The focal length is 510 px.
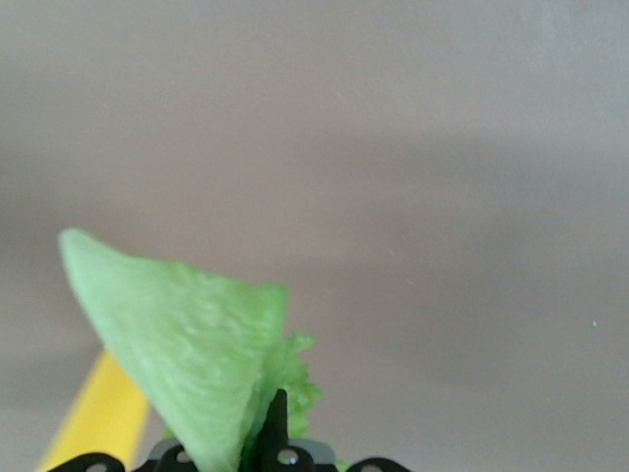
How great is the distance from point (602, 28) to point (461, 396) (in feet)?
0.973

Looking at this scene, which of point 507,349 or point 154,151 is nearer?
point 154,151

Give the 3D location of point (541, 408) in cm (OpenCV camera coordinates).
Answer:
(19.7, 15.0, 45.2)

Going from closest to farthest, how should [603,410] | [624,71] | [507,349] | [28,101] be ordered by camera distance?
[28,101] → [624,71] → [507,349] → [603,410]

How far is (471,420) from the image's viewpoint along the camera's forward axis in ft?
1.476

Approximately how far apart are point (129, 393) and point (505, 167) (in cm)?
30.5

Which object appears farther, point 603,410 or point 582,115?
point 603,410

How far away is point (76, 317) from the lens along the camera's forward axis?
0.382 meters

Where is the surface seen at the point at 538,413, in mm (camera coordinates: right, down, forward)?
(196, 155, 454)

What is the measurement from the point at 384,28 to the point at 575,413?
14.46 inches

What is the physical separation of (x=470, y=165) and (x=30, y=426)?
412 mm

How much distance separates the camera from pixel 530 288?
1.331ft

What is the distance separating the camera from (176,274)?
141mm

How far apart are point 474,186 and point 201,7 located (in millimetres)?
220

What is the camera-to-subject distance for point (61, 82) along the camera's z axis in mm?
318

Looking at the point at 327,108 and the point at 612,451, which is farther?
the point at 612,451

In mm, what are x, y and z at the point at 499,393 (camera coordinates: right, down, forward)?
(157, 135, 442)

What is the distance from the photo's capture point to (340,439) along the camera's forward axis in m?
0.445

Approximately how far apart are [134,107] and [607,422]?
0.475m

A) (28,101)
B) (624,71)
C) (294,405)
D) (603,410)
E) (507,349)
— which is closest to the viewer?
(294,405)

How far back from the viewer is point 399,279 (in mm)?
392

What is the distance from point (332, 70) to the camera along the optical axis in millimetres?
331

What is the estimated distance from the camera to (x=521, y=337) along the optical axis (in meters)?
0.422
